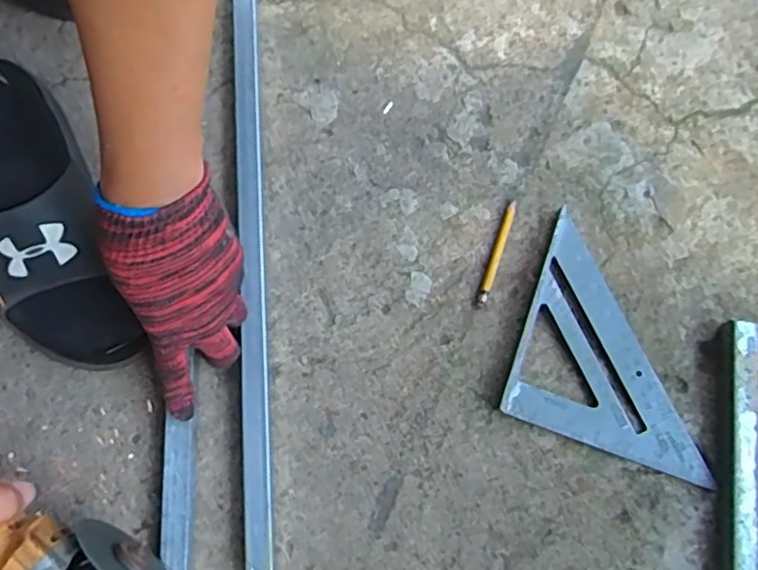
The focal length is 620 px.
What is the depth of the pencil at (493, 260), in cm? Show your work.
Edges: (514, 200), (479, 307)
True span across the view: about 9.4 cm
Apparent span = sqrt((514 - 479)^2 + (307 - 200)^2) = 113 px
Depth = focal length * true span / apparent span = 620 * 9.4 / 113 = 51.6 cm
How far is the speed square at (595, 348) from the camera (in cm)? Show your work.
Edges: (560, 210), (713, 489)
True span across the view: about 25.8 cm
Apparent span = sqrt((713 - 560)^2 + (489 - 210)^2) = 318 px
Depth = focal length * true span / apparent span = 620 * 25.8 / 318 = 50.3 cm
